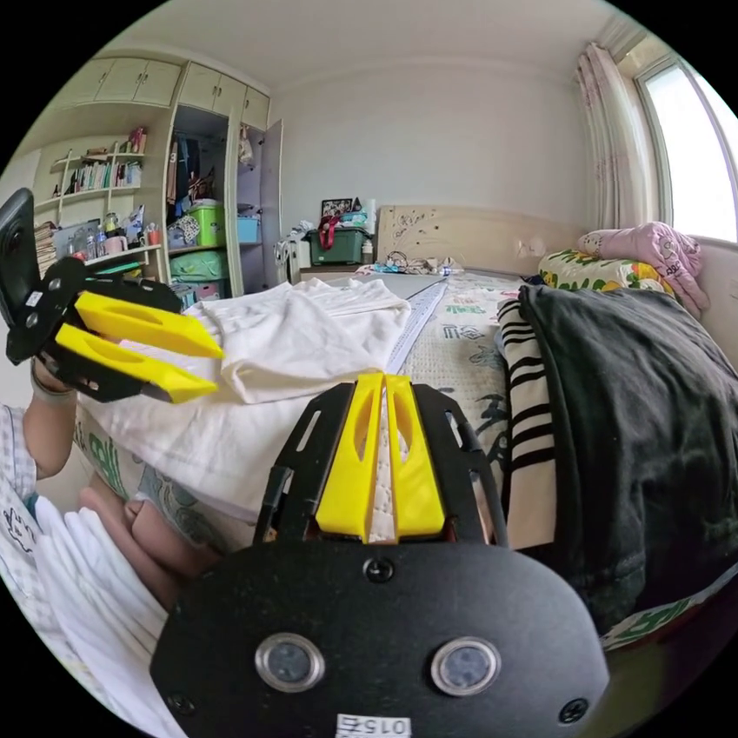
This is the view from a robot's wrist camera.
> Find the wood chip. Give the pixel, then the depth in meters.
No wood chip visible
> Point to a green box.
(x=341, y=243)
> Where in the image can you see a bed?
(x=465, y=341)
